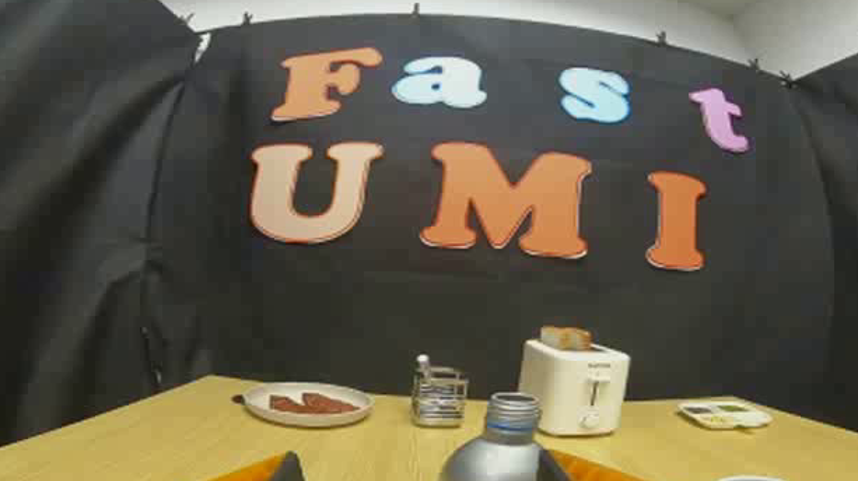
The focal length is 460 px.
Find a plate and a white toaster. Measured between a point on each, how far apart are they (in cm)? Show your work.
Plate: pixel (258, 399), depth: about 71.3 cm
White toaster: pixel (574, 382), depth: about 59.4 cm
Gap in the image plane: about 47.9 cm
Depth gap = 71.3 - 59.4 = 11.9 cm
Total distance = sqrt(gap in the image plane^2 + depth gap^2) = sqrt(47.9^2 + 11.9^2) = 49.4 cm
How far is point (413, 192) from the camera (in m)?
0.874
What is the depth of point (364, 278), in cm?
88.5
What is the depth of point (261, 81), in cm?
90.9
